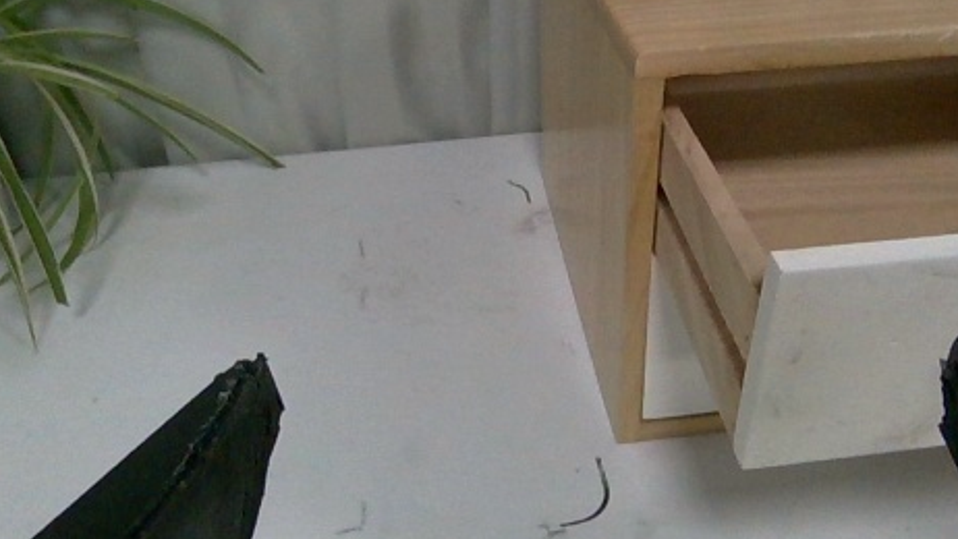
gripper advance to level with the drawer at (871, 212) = 0.215 meters
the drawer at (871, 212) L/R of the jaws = Right
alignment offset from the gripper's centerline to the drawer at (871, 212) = Right by 0.144 meters and down by 0.119 meters
